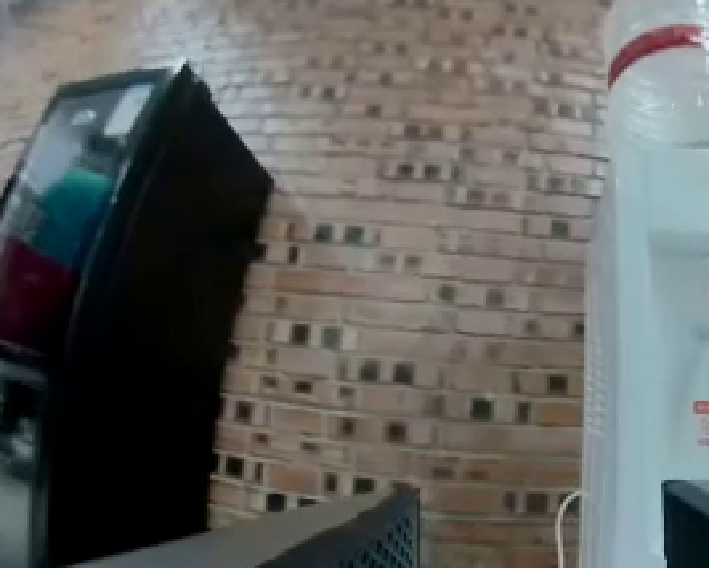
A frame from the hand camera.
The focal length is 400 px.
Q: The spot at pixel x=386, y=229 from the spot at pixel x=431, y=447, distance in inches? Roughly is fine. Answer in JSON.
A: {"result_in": 19}
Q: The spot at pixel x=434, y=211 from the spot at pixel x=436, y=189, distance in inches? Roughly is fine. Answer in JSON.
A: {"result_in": 2}
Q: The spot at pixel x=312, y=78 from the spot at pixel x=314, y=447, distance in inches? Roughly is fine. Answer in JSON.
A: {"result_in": 39}
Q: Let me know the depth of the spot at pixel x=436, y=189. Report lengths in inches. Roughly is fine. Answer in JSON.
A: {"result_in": 37}
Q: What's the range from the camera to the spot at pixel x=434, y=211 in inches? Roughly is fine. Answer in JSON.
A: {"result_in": 37}
